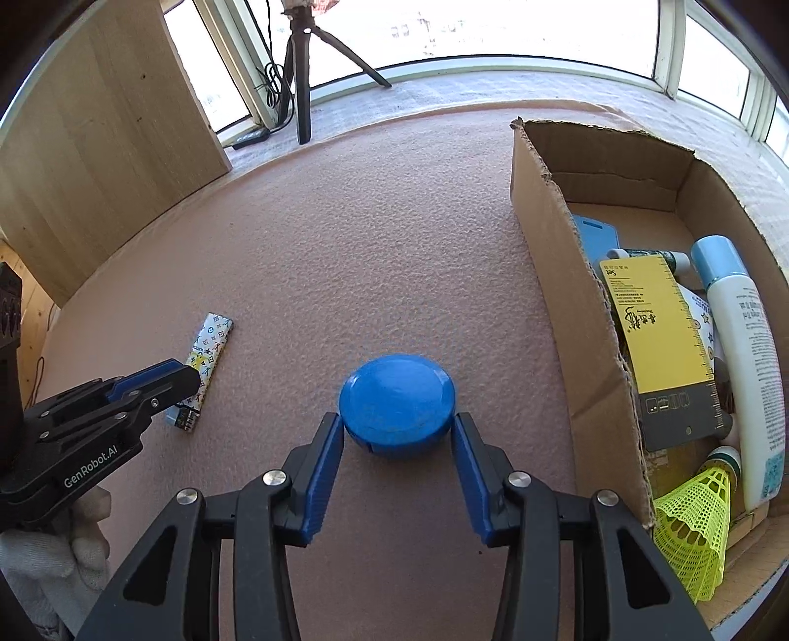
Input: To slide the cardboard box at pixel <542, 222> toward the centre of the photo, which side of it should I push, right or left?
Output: Right
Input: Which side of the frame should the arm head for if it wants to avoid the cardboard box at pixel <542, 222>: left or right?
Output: Left
